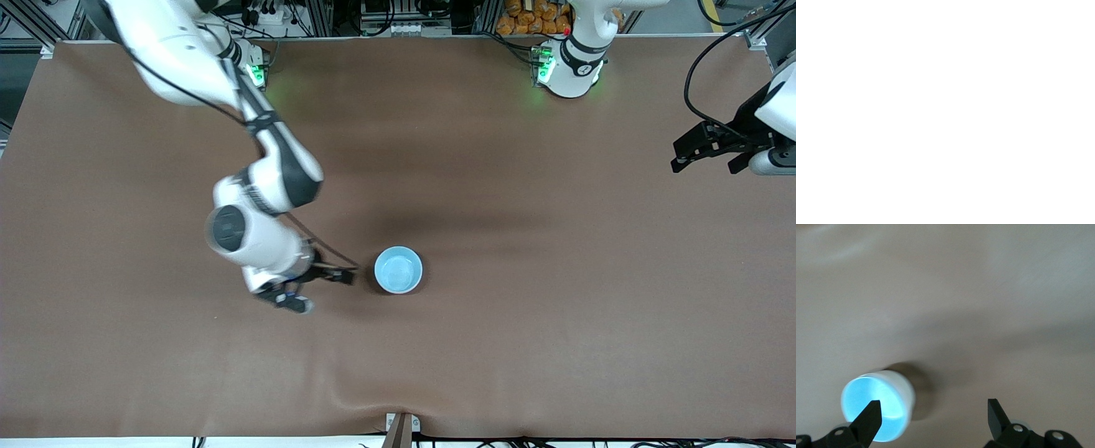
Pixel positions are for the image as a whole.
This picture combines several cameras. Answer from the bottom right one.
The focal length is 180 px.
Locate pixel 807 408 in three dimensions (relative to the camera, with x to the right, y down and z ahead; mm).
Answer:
(-333, 172, 428)

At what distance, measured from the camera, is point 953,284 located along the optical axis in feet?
0.952

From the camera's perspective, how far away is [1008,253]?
26.0cm

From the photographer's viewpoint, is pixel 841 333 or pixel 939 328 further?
pixel 841 333

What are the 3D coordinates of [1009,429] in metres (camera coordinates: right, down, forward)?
(0.036, 0.054, 0.103)

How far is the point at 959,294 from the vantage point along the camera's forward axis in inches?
11.44

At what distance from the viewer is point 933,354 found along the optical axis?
0.322 metres

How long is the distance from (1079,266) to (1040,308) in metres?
0.071

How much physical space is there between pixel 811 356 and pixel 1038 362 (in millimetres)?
449

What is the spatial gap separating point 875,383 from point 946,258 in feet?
0.833

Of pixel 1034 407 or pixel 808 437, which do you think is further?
pixel 1034 407

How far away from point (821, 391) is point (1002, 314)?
1.384 feet

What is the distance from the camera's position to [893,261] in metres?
0.306

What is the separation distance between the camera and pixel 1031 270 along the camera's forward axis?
0.257 meters

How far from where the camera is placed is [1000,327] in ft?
0.930

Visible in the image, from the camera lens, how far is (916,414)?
0.354m

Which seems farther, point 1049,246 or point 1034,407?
point 1034,407
